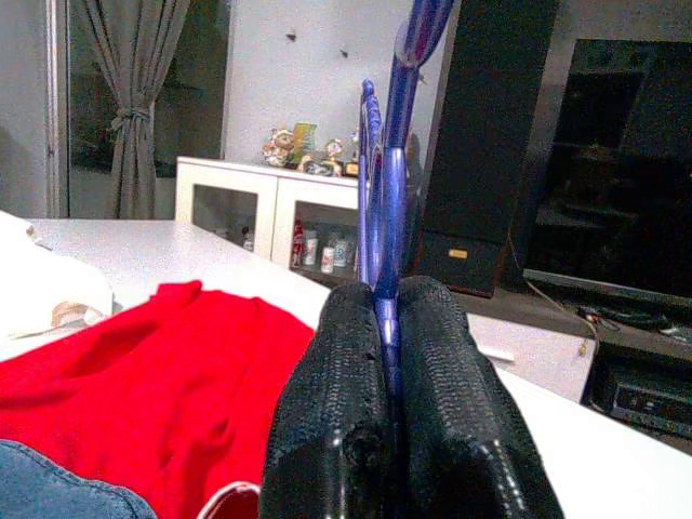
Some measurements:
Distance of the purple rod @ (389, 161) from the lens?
around 3.4in
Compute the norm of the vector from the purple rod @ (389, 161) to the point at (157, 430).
around 13.0in
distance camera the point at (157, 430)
around 13.2in
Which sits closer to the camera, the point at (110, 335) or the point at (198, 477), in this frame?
the point at (198, 477)
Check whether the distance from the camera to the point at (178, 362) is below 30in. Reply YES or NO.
YES
